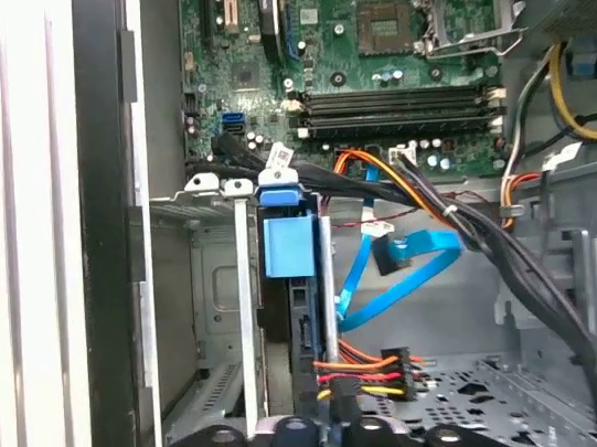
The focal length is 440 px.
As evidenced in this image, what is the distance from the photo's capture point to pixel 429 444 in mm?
106

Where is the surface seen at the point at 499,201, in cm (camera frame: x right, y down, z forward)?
(15.5, -1.7, 33.6)

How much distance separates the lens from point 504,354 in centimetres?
34.3

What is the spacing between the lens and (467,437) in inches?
4.20

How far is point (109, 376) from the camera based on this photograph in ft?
0.579

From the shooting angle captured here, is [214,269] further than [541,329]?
Yes

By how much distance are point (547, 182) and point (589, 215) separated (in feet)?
0.115

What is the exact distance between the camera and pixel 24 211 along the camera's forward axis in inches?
14.08

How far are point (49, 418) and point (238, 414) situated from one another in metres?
0.211

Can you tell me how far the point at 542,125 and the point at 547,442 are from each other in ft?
0.772

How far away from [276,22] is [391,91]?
104mm

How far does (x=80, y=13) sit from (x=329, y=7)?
0.697ft

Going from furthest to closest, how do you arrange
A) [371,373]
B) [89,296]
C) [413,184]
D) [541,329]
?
[541,329] → [413,184] → [371,373] → [89,296]

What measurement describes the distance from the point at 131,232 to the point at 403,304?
234mm

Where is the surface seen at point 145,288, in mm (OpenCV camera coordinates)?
(-65, 28, 185)

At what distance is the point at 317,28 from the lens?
1.116 feet

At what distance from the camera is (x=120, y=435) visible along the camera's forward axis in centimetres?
17.5

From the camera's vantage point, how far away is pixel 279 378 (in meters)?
0.197

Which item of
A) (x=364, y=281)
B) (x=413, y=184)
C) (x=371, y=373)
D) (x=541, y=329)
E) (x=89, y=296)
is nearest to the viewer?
(x=89, y=296)

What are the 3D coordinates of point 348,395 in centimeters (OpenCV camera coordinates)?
(1.6, 5.7, 14.3)

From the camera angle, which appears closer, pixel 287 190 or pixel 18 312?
pixel 287 190

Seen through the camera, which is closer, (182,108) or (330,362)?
(330,362)

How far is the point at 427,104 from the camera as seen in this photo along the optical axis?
1.078 ft
